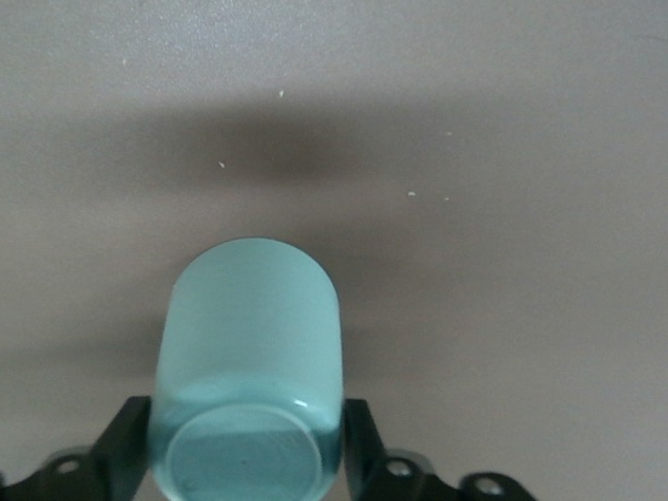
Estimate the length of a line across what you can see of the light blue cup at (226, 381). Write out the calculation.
Physical size ≈ 5.6 cm
Edges: (157, 378), (341, 388)
Apparent size = sqrt((341 - 157)^2 + (388 - 378)^2) = 184 px
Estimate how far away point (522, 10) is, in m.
0.165
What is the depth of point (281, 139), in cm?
17.9
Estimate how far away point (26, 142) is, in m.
0.177
